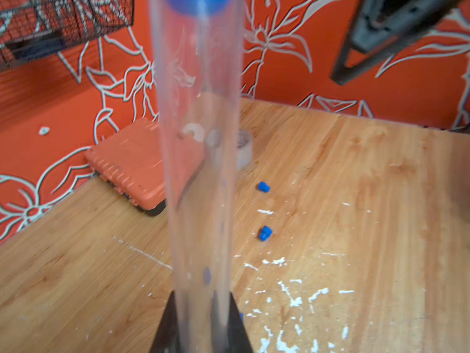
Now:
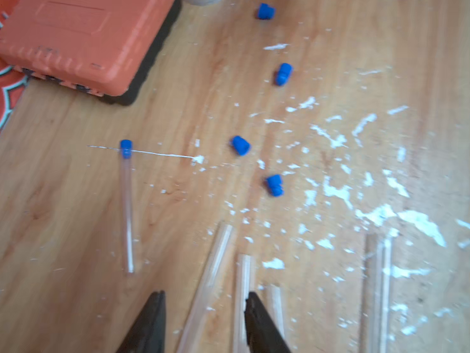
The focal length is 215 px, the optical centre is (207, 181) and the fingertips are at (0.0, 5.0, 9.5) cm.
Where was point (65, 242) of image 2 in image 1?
[55, 311]
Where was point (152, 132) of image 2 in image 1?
[160, 242]
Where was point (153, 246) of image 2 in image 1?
[121, 343]
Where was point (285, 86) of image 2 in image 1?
[265, 242]
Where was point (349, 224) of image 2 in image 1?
out of view
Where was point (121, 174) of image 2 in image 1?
[124, 268]
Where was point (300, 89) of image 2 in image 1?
[275, 248]
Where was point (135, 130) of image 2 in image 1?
[149, 236]
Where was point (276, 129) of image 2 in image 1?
[251, 273]
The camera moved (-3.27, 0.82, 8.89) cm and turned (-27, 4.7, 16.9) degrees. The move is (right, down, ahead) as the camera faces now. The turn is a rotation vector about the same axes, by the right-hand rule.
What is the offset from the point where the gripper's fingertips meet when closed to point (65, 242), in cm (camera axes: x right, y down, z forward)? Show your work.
Same point in image 1: (55, 311)
Lens distortion: small, but non-square pixels can throw off triangulation
Depth ≈ 28.2 cm
Right of the camera ≈ -18.7 cm
Down from the camera ≈ 7.5 cm
From the fingertips = (right, down, depth) - fingertips = (-18.7, 7.5, 28.2) - (0.0, 5.0, 9.5) = (-18.7, 2.5, 18.7) cm
Between the fingers? no
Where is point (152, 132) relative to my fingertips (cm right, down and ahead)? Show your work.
Same point in image 1: (160, 242)
Lens distortion: small, but non-square pixels can throw off triangulation
Depth ≈ 29.5 cm
Right of the camera ≈ -7.5 cm
Down from the camera ≈ -6.3 cm
From the fingertips = (right, down, depth) - fingertips = (-7.5, -6.3, 29.5) - (0.0, 5.0, 9.5) = (-7.5, -11.3, 20.0) cm
Between the fingers? no
